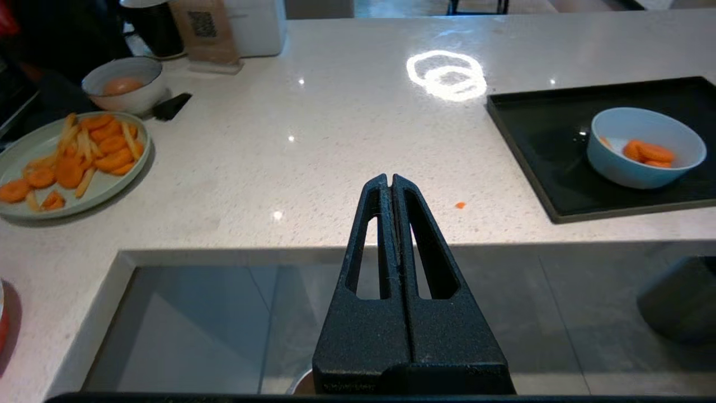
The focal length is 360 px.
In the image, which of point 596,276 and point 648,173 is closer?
point 648,173

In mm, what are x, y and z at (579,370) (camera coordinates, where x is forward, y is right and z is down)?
(1024, 657, 468)

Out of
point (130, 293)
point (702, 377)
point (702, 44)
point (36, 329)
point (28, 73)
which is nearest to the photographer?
point (36, 329)

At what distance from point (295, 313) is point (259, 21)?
33.08 inches

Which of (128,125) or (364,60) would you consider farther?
(364,60)

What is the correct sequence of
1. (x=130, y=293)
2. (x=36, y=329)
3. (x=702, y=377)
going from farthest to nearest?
1. (x=702, y=377)
2. (x=130, y=293)
3. (x=36, y=329)

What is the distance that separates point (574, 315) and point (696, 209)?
824 millimetres

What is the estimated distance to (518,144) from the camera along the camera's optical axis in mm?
498

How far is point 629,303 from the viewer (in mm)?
1147

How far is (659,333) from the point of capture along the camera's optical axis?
1088 millimetres

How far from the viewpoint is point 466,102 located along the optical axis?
0.57 meters

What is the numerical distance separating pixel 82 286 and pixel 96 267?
2.3cm

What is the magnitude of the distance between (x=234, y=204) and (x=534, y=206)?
1.185ft

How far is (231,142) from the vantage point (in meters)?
0.52

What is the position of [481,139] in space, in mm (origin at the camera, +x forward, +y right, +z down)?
(509, 184, -97)

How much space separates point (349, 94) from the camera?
0.58 m

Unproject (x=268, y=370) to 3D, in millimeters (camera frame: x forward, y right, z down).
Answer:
(1042, -238, 469)

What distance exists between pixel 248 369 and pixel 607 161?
0.83m

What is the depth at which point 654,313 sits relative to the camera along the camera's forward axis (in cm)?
107.6

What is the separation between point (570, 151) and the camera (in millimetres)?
490

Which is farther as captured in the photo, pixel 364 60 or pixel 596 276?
pixel 596 276

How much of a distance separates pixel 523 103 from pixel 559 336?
848 mm

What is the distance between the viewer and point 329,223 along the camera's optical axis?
42.0cm
